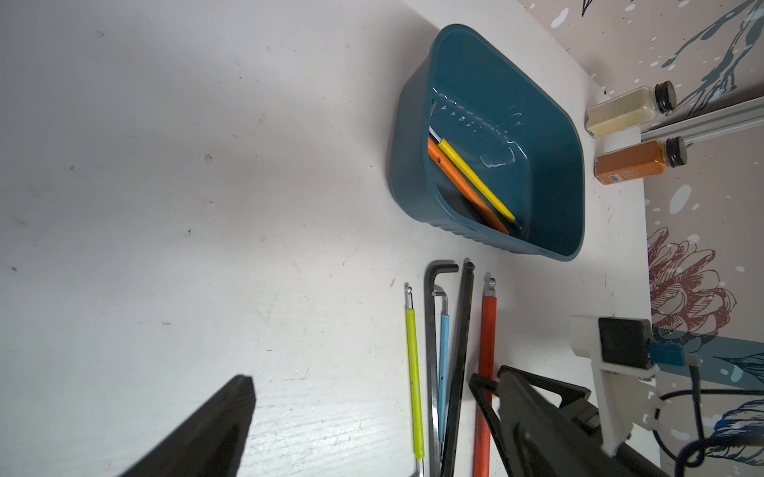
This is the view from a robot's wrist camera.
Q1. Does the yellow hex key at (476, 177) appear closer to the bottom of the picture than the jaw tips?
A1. No.

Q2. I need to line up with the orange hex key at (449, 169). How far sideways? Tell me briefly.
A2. Something like 73 mm right.

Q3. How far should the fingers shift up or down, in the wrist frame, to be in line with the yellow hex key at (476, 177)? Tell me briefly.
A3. Estimate: 8 mm up.

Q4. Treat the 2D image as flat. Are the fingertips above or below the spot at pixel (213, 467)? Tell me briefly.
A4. In the 2D image, the fingertips are above the spot at pixel (213, 467).

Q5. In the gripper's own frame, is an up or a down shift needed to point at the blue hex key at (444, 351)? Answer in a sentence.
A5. In gripper coordinates, pointing straight at the blue hex key at (444, 351) requires the gripper to move down.

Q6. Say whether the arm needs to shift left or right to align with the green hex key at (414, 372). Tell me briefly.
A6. right

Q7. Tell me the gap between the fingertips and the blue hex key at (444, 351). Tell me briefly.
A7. Approximately 194 mm.

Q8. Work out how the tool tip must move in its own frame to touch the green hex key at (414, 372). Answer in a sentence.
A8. Shift 34 mm right, 130 mm down and 103 mm forward.

